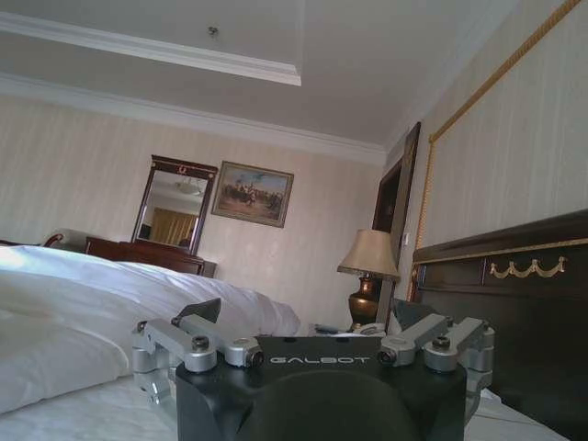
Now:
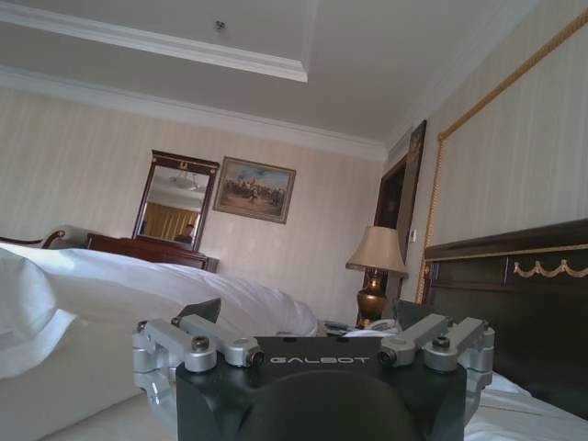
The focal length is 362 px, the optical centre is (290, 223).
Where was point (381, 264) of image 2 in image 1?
[372, 267]
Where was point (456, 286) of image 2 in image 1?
[440, 288]
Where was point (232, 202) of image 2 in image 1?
[230, 206]
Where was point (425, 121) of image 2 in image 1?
[419, 123]
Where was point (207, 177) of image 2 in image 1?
[205, 182]
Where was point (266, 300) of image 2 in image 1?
[239, 301]
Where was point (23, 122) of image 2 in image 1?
[28, 129]
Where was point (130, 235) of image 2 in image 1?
[129, 239]
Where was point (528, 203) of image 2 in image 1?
[507, 203]
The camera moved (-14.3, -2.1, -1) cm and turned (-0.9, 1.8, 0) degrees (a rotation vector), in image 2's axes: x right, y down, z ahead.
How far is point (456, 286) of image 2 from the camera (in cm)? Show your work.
In image 1: (440, 288)
Lens distortion: small
Corrected for the turn = (440, 288) rotated by (0.9, -1.8, 0) degrees = (426, 281)
Parallax in x = 426 - 456 = -30 px
Pixels from centre = 426 - 290 = 136 px
Depth = (focal length * move right - pixels from centre * move ahead) / parallax = (362 * (-14.3) - 136 * (-1)) / (-30) = (-5176.6 - (-136)) / (-30) = -5040.6 / (-30) = 168.0 cm
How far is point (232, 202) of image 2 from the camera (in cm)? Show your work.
In image 1: (230, 206)
Lens distortion: small
Corrected for the turn = (230, 206) rotated by (0.9, -1.8, 0) degrees = (218, 200)
Parallax in x = 218 - 232 = -14 px
Pixels from centre = 218 - 290 = -72 px
Depth = (focal length * move right - pixels from centre * move ahead) / parallax = (362 * (-14.3) - (-72) * (-1)) / (-14) = (-5176.6 - 72) / (-14) = -5248.6 / (-14) = 374.9 cm
